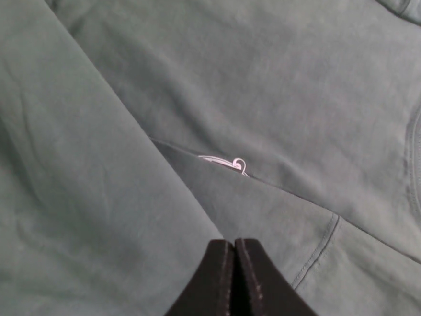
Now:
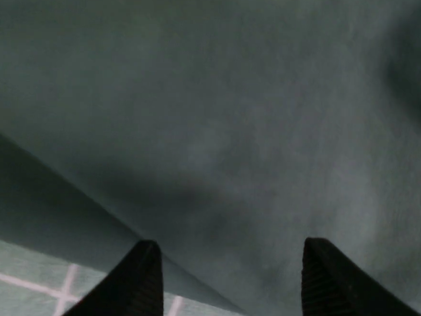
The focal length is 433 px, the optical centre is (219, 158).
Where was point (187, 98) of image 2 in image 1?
out of view
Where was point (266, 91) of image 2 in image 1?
out of view
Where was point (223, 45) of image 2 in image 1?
out of view
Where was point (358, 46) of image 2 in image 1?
out of view
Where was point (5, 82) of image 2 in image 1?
out of view
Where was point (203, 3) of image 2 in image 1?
out of view
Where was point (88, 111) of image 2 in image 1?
out of view
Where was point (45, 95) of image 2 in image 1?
out of view
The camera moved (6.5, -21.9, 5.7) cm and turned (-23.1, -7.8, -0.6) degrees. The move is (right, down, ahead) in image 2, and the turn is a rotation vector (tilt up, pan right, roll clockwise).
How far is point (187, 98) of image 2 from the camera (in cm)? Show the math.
Match in image 1: out of view, so can't triangulate
Estimated depth ≈ 17.4 cm
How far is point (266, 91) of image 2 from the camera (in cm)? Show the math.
Match in image 1: out of view, so can't triangulate
Estimated depth ≈ 17.5 cm
